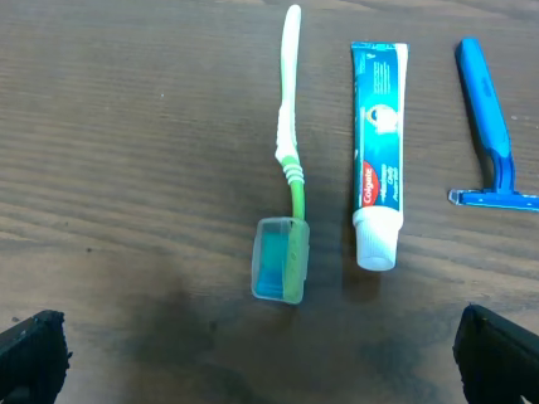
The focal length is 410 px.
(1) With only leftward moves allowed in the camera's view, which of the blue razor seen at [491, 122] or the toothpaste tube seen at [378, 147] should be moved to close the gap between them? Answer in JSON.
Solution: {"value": "the blue razor"}
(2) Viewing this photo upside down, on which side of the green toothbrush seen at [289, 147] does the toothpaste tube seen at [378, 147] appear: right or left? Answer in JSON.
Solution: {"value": "left"}
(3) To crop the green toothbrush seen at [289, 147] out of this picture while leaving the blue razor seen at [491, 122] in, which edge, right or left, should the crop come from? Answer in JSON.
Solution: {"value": "left"}
